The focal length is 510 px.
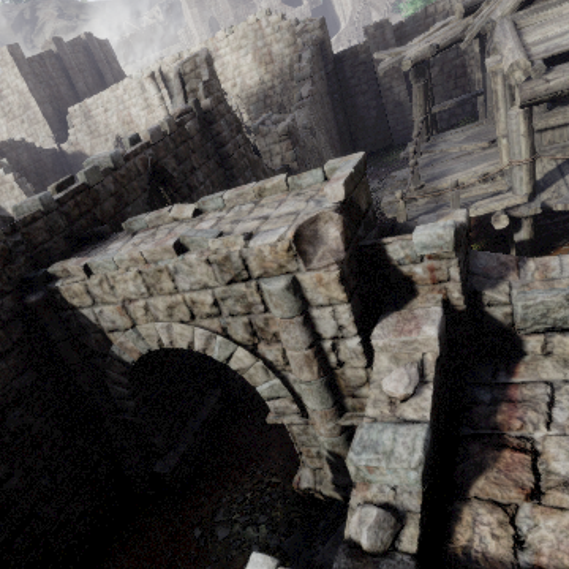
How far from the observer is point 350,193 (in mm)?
6733

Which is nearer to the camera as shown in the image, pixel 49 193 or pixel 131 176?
pixel 49 193

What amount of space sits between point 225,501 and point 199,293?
4.46m

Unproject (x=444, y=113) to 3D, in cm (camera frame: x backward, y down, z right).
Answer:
(-3067, -929, 849)

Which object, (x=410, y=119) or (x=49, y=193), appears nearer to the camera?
(x=49, y=193)

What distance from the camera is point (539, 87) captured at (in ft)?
35.7

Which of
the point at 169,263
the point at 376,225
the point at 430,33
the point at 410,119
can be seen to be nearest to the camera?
the point at 169,263

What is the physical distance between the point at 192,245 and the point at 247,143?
39.5 feet

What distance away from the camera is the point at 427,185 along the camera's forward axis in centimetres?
1431

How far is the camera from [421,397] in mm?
5931

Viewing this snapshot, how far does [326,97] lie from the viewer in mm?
28396

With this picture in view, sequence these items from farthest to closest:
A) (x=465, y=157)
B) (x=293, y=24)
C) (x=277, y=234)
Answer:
1. (x=293, y=24)
2. (x=465, y=157)
3. (x=277, y=234)

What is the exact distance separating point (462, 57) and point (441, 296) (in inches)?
1043

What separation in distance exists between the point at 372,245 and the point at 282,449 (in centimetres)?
491

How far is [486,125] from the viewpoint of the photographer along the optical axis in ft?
57.1

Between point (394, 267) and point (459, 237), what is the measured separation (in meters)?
0.83

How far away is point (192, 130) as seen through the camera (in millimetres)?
14510

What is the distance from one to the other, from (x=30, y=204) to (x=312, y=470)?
6880 millimetres

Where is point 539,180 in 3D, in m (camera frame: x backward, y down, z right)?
(-12.31, -2.18, 5.41)

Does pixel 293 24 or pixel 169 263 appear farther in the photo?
pixel 293 24

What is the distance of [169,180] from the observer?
43.4 ft

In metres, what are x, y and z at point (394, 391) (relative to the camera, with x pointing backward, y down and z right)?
(-5.91, 1.23, 1.20)

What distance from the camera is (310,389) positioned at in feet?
22.8
